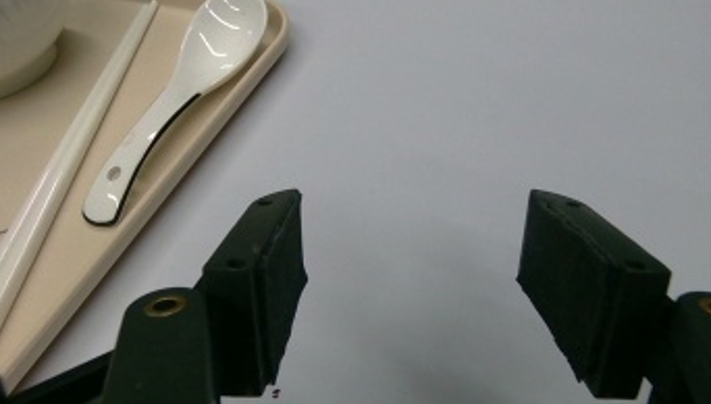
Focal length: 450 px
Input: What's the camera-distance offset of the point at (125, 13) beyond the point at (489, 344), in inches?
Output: Roughly 5.2 inches
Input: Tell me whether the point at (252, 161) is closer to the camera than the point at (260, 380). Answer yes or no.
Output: No
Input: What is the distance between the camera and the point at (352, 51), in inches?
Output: Roughly 9.2 inches
